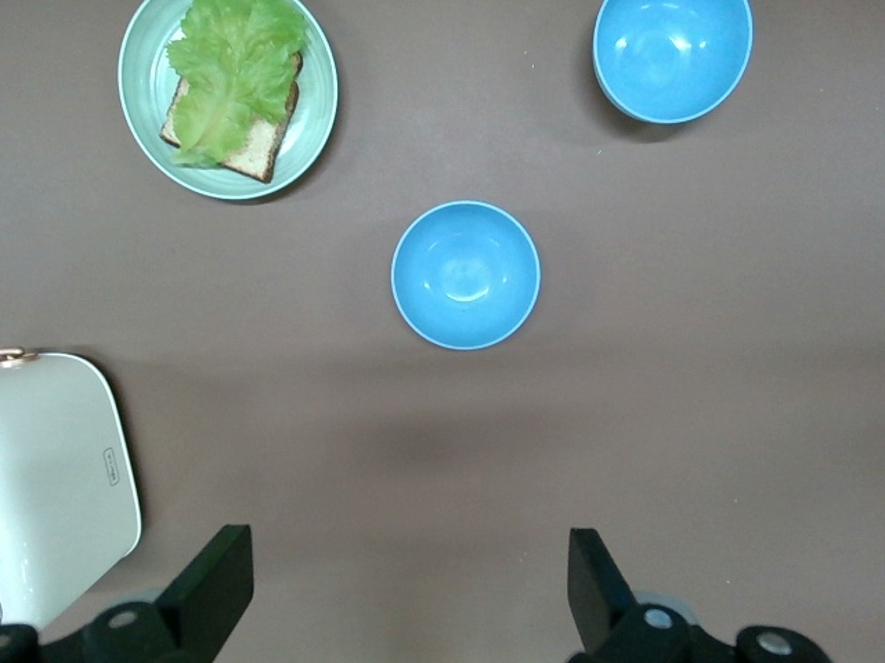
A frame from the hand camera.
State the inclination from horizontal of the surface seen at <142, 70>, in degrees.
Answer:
30
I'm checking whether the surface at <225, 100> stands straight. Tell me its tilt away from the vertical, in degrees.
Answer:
85
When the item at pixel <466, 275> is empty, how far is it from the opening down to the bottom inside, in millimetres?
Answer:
32
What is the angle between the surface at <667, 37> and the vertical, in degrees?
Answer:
83
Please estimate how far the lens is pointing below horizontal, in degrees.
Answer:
81
